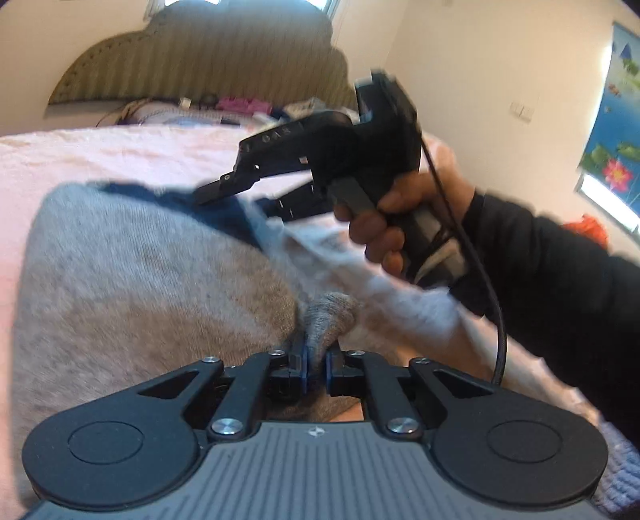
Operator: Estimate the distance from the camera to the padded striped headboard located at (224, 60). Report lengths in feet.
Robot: About 3.8 feet.
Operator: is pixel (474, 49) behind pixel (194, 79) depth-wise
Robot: Yes.
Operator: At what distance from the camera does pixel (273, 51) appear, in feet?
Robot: About 4.3 feet.
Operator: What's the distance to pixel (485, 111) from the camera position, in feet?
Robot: About 5.2 feet.
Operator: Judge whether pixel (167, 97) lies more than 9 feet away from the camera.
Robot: No.
